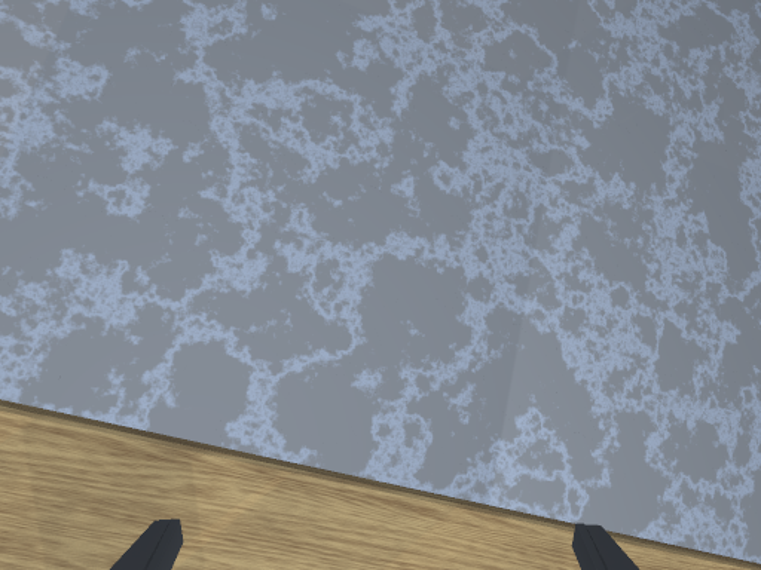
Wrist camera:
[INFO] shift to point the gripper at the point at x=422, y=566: Right 2.5 cm, then down 14.7 cm.
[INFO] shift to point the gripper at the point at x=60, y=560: Left 15.4 cm, then down 10.2 cm.
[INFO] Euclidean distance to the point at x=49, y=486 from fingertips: 20.2 cm.
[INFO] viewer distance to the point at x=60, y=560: 25.6 cm.
